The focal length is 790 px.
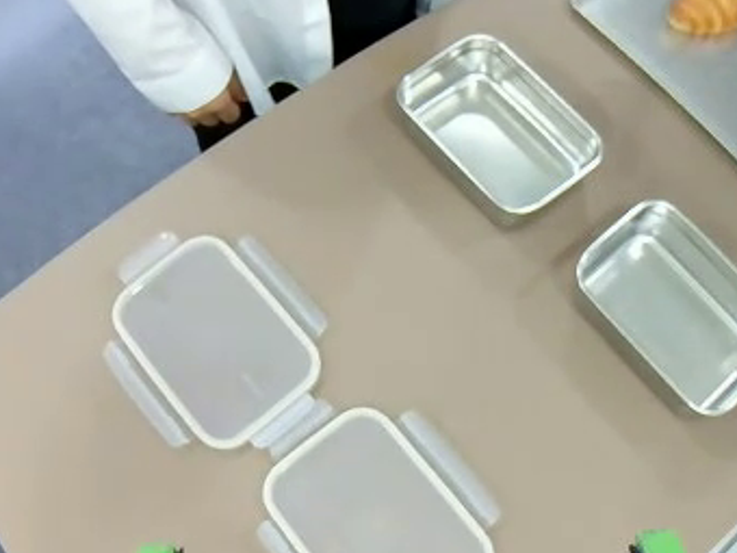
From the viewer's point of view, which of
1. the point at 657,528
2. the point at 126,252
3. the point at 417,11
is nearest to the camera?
the point at 657,528

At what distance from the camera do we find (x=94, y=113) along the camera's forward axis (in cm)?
186.0

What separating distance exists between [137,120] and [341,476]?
1.42 meters

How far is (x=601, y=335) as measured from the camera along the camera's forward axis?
691 mm

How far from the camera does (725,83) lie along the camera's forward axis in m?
0.80

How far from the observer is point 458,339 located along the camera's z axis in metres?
0.69

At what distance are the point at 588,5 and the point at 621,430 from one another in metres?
0.48

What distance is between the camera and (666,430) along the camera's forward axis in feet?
2.15

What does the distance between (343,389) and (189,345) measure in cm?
14.5

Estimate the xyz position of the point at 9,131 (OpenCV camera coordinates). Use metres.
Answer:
(-0.918, -0.383, 1.856)

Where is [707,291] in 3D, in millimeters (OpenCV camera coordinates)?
(319, 11, 695)

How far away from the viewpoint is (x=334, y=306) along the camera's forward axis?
709 millimetres

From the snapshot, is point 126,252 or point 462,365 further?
point 126,252

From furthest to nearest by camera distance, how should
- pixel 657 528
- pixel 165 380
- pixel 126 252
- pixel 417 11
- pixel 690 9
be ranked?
pixel 417 11
pixel 690 9
pixel 126 252
pixel 165 380
pixel 657 528

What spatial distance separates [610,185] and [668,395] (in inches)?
8.59

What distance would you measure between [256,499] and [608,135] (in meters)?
0.49

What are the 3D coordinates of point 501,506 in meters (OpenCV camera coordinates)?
(0.112, 0.193, 0.637)

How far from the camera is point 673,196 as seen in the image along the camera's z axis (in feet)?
2.45

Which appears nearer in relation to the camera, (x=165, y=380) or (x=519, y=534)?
(x=519, y=534)

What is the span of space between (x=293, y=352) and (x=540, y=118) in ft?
1.10

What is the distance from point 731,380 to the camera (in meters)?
0.66

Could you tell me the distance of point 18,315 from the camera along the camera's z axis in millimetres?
716

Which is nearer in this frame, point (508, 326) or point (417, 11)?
point (508, 326)
